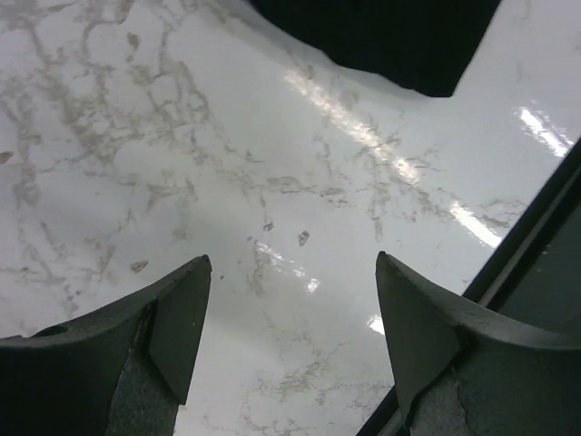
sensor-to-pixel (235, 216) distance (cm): 22.3
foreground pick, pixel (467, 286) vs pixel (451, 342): pixel (451, 342)
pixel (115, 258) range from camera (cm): 21.2
